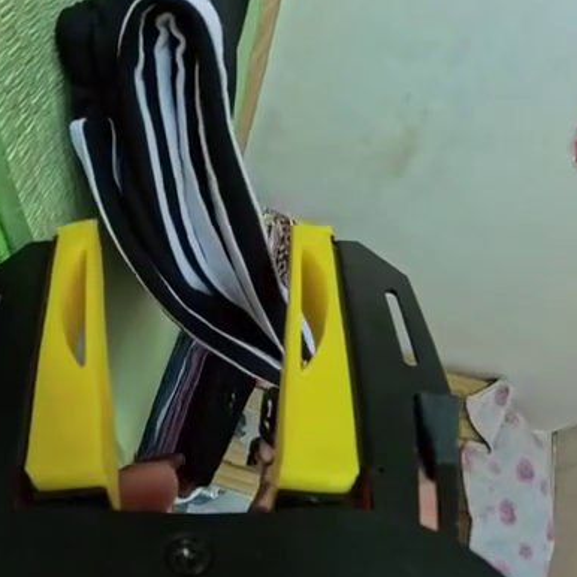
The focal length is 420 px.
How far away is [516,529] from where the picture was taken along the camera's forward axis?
145.8cm

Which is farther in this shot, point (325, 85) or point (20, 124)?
point (325, 85)

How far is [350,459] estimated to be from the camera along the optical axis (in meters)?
0.072

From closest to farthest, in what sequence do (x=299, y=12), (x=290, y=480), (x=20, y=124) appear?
(x=290, y=480)
(x=20, y=124)
(x=299, y=12)

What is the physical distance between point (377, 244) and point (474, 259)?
1.171 ft

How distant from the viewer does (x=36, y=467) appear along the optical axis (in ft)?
0.193

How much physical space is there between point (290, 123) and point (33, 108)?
1.062 metres

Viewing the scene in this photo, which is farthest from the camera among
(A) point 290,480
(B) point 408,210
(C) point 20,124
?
(B) point 408,210

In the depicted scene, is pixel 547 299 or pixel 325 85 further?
pixel 547 299

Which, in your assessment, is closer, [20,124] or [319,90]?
[20,124]

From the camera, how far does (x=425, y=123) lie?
108.8cm

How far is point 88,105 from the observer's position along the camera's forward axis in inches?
6.48

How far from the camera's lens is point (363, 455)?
0.073 meters

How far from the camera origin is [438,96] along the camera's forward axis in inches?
40.38

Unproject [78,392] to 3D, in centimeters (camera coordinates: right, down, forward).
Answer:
(-3.8, 2.1, 7.1)

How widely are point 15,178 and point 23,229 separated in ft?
0.093

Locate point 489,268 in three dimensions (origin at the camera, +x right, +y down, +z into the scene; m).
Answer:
(0.724, -0.056, 1.453)

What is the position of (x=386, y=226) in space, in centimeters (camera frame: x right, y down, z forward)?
(32.3, -19.5, 136.5)

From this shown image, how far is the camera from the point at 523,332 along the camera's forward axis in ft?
5.518

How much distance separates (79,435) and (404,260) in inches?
57.89

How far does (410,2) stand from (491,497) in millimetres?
1734

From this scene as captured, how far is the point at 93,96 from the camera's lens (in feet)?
0.538

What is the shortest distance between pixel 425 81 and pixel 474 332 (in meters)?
1.081
